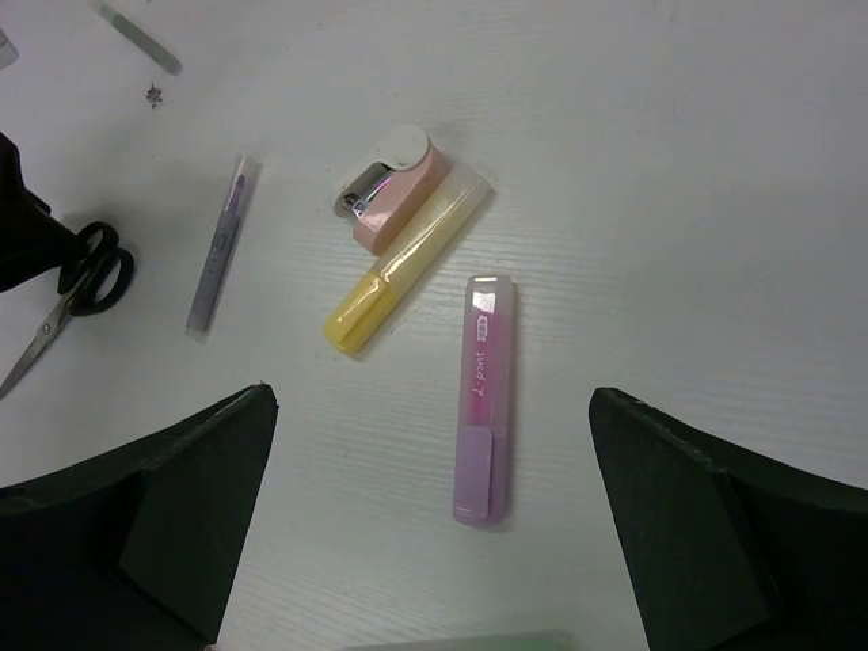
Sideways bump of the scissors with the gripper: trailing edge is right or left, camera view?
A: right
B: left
A
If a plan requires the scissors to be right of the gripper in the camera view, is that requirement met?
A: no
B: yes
A
